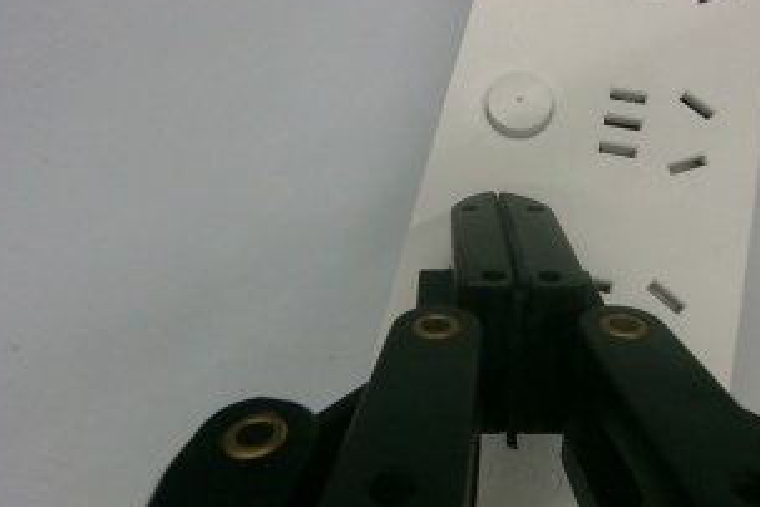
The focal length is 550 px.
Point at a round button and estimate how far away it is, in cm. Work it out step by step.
Position in the image: (520, 104)
Opposite edges: (485, 105), (553, 105)
Span in the image = 553 - 485 = 68 px
Physical span ≈ 1.4 cm
Distance from the camera = focal length × physical span / span in the image = 550 × 1.4 / 68 = 11.3 cm
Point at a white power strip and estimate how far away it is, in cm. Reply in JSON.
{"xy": [628, 156], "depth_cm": 11.3}
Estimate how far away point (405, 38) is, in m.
0.173
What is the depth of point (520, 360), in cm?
8.4
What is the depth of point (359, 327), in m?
0.149
